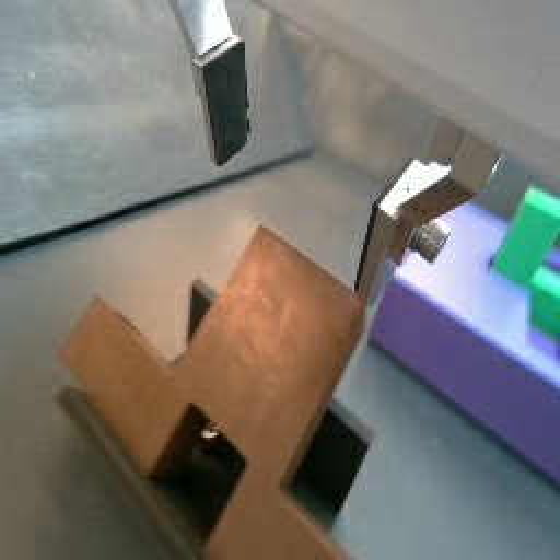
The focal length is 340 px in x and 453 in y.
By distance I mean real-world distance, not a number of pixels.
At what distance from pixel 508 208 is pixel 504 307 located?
0.843 feet

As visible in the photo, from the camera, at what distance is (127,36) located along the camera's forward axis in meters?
0.37

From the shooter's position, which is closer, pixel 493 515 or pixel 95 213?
pixel 493 515

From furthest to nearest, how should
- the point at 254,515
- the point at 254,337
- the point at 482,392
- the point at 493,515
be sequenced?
the point at 482,392 → the point at 493,515 → the point at 254,337 → the point at 254,515

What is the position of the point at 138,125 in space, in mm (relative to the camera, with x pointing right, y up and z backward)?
(-140, 120, -353)

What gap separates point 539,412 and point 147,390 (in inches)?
9.71

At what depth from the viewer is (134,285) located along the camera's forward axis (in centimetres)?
26.8

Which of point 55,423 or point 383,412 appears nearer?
point 55,423

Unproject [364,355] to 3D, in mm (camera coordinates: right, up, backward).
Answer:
(73, -46, -278)

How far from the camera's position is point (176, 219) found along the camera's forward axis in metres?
0.35

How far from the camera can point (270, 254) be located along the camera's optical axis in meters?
0.16

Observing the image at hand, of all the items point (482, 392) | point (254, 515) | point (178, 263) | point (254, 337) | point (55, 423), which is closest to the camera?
point (254, 515)

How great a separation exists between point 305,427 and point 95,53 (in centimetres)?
34.7

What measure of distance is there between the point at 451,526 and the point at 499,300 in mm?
145

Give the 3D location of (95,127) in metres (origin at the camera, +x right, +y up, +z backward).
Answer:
(-0.168, 0.107, -0.319)

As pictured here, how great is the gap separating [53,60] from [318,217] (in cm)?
30.0

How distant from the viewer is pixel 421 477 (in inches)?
8.36

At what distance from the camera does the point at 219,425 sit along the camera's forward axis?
0.470ft

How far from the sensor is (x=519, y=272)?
29.7 centimetres

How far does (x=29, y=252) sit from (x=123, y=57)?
0.616 ft

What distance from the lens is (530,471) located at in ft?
0.78

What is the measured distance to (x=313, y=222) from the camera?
1.387 ft

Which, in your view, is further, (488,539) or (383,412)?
(383,412)
